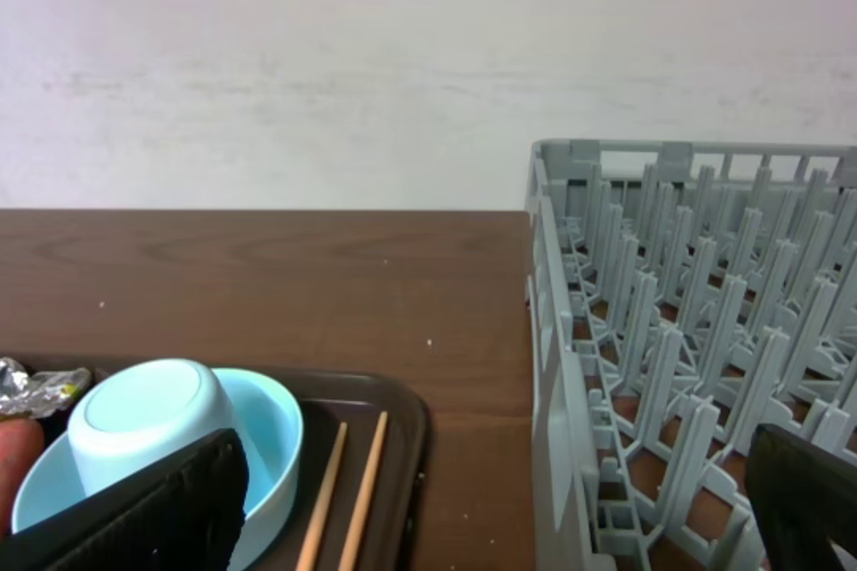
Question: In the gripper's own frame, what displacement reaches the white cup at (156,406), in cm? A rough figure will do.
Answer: 14cm to the left, then 6cm down, then 10cm forward

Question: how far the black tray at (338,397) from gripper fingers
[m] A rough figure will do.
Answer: 0.27m

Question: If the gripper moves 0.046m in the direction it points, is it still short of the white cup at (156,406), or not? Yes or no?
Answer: yes

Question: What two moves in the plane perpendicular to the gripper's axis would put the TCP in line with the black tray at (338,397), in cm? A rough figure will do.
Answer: 10cm to the left, then 14cm down

